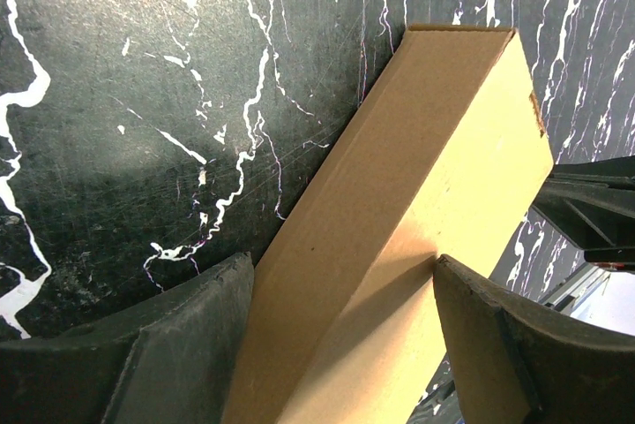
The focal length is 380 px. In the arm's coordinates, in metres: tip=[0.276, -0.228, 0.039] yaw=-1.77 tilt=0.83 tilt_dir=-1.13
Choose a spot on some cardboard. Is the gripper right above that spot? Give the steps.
Cardboard: pixel (424, 185)
Where the gripper would land: (340, 260)
Gap right in the image ≈ 0.013 m
Gap up in the image ≈ 0.035 m
Image right, in the arm's axes = (cos(yaw), sin(yaw)) = (cos(-1.77), sin(-1.77)) = (-0.198, -0.980)
Image up, in the arm's axes = (-sin(yaw), cos(yaw)) = (0.980, -0.198)
Move = gap right × image right + gap up × image up = 0.013 × (-0.198, -0.980) + 0.035 × (0.980, -0.198) = (0.032, -0.020) m
Target = tip + move = (0.276, -0.228) + (0.032, -0.020) = (0.308, -0.248) m
Length of the move = √(0.032² + (-0.020)²) = 0.038 m
Lined up (within 0.02 m)? 0.038 ≥ 0.02, so no
